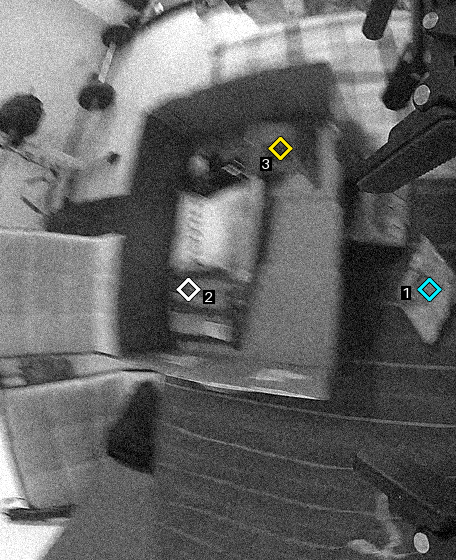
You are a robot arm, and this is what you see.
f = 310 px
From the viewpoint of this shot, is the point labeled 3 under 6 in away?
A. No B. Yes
A
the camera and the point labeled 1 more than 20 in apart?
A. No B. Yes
A
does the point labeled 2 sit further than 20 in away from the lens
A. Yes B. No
B
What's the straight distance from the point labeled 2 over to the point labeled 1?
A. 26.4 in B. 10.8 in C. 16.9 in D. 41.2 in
B
